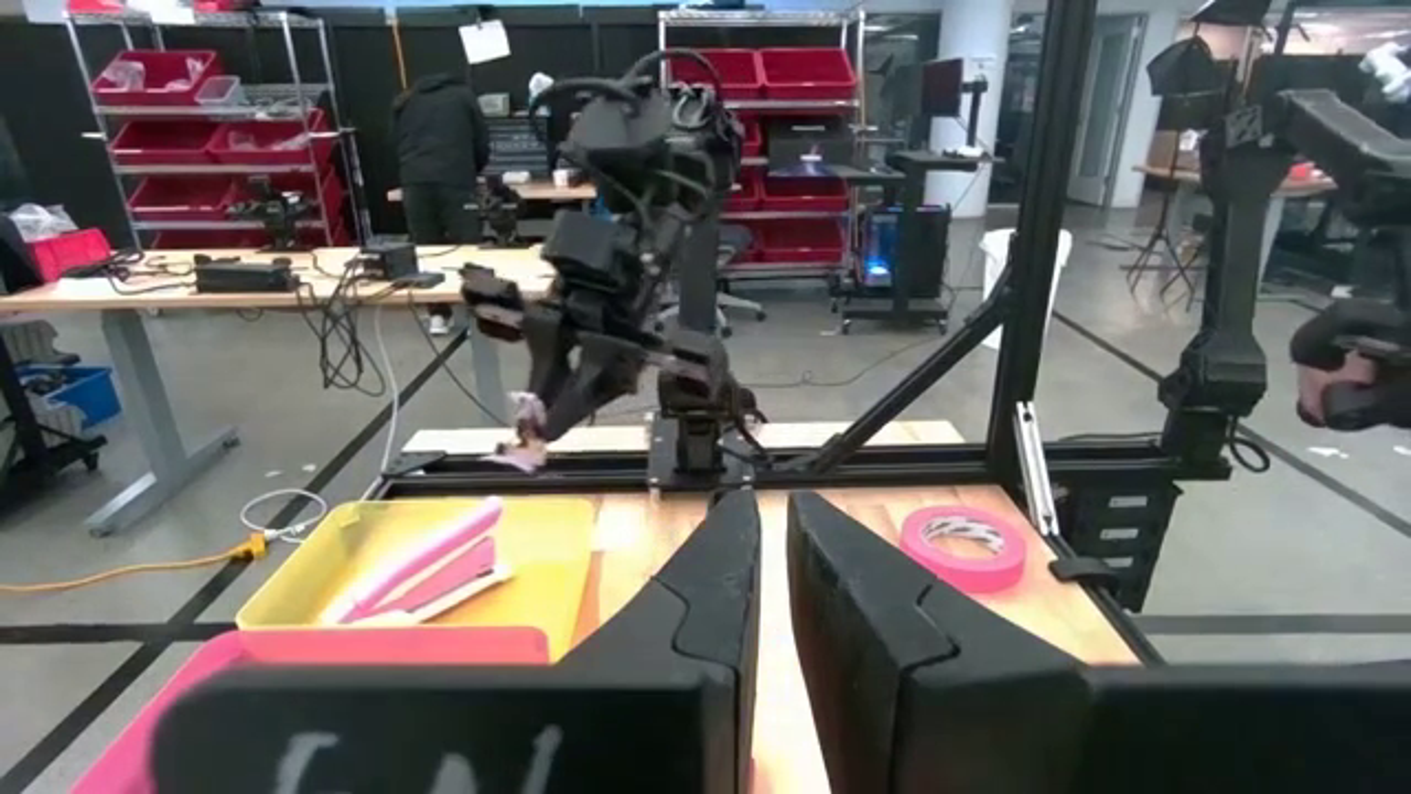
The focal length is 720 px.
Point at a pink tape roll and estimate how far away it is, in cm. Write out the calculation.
Position in the image: (977, 574)
Edges: (900, 536), (1023, 561)
Span in pixels = √((1023 - 900)² + (561 - 536)²) = 126 px
Real span ≈ 11.6 cm
Depth = focal length × real span / span in pixels = 720 × 11.6 / 126 = 66.3 cm
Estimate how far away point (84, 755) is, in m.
1.537
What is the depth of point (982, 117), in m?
3.778
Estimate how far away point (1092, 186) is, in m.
5.264
